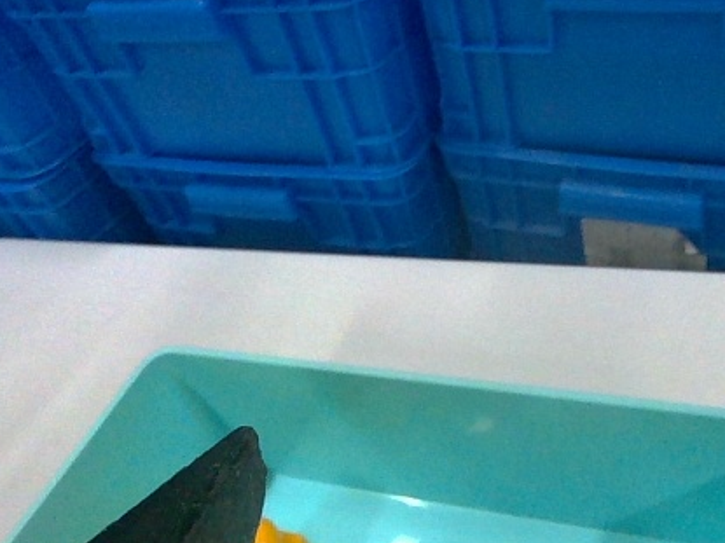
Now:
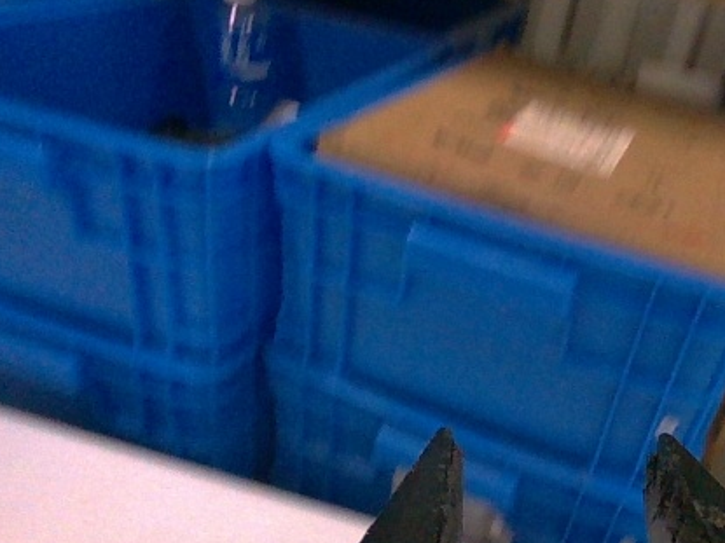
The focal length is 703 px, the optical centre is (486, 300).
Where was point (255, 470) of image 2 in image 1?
[456, 259]
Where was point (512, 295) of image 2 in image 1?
[662, 1]
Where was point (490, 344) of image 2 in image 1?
[648, 66]
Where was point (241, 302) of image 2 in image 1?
[406, 97]
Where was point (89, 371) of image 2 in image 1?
[298, 199]
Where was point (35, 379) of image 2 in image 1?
[258, 216]
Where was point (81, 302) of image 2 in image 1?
[272, 137]
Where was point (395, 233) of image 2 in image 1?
out of view
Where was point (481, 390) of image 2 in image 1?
[648, 117]
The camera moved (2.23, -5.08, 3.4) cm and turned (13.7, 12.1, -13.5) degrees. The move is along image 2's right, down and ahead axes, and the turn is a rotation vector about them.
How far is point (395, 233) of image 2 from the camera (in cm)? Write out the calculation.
Same point in image 1: out of view, so can't triangulate
Depth ≈ 42.6 cm
